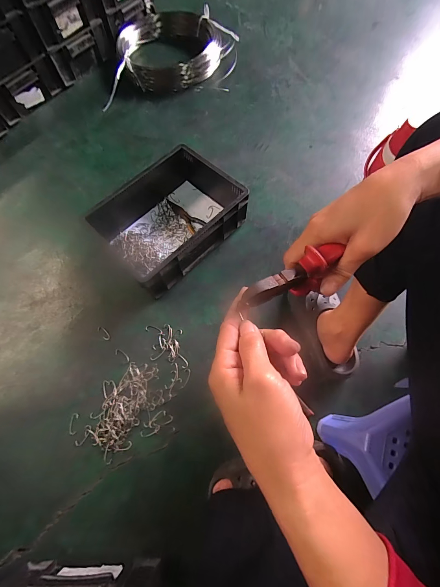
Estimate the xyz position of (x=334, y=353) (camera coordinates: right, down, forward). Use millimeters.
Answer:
(225, 118, 538)

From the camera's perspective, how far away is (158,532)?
1.587ft

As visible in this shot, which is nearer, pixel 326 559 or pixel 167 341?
pixel 326 559

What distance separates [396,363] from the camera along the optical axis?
1.921 ft

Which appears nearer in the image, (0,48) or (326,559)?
(326,559)

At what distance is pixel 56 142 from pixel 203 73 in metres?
0.559

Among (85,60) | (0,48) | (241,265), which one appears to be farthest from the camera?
(85,60)

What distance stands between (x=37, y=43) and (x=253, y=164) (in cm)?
79.5

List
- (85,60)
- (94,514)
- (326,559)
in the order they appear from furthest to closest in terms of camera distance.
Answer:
1. (85,60)
2. (94,514)
3. (326,559)

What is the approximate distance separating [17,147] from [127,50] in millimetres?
556

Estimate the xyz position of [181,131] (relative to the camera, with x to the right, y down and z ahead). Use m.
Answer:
(-0.130, -0.541, 0.905)

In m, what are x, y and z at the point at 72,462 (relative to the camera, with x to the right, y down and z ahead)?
(-0.296, 0.338, 0.550)

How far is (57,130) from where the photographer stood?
0.910 meters

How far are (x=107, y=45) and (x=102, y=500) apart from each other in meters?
1.450

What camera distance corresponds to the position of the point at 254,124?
0.889m

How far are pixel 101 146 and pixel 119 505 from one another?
969 mm

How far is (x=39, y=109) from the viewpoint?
0.988 m

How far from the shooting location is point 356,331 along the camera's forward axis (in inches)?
19.39

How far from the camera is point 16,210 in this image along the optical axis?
2.686ft

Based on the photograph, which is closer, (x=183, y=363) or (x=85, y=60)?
(x=183, y=363)

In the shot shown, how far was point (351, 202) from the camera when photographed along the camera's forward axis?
22.2cm

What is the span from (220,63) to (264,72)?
164 mm

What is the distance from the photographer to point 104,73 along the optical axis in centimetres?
106.9
